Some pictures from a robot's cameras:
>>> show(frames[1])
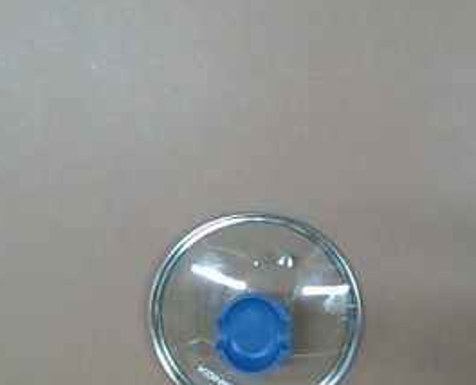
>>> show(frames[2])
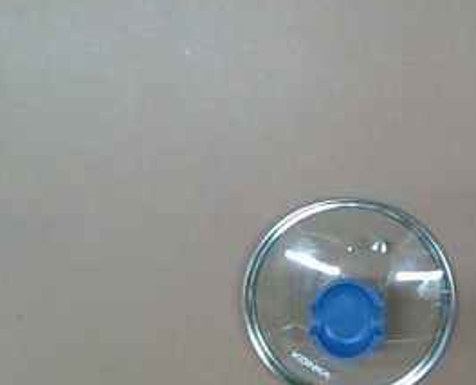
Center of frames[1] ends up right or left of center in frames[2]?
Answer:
Right
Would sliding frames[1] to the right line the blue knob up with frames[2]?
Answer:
Yes
